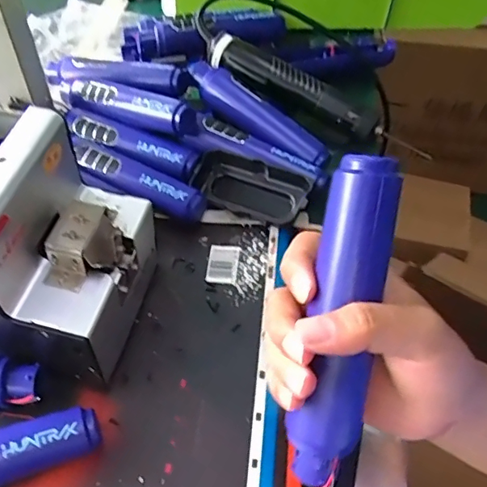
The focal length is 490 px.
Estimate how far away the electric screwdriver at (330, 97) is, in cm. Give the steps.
Opposite edges: (209, 44), (432, 157)
True size across the line of sight ~ 26.4 cm
Apparent size = sqrt((432 - 209)**2 + (157 - 44)**2) = 250 px
Depth = focal length * true size / apparent size = 490 * 26.4 / 250 = 51.7 cm
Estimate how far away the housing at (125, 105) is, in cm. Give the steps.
Opposite edges: (68, 91), (196, 123)
True size across the line of sight ~ 13.6 cm
Apparent size = sqrt((196 - 68)**2 + (123 - 91)**2) = 132 px
Depth = focal length * true size / apparent size = 490 * 13.6 / 132 = 50.5 cm
